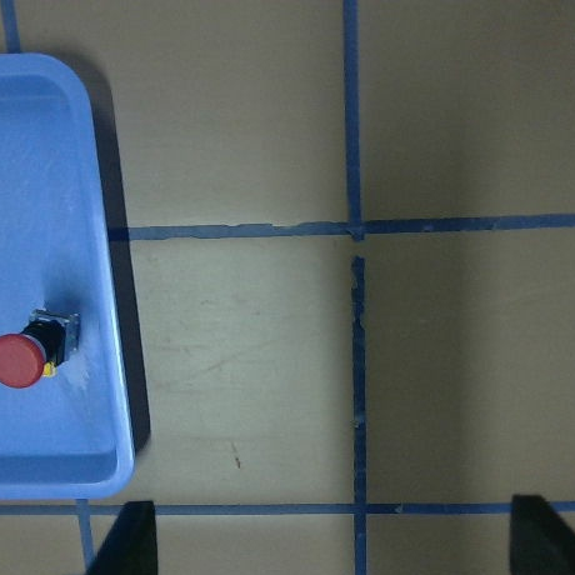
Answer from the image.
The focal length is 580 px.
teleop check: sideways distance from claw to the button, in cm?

left: 19.1

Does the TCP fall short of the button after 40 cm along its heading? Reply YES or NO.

NO

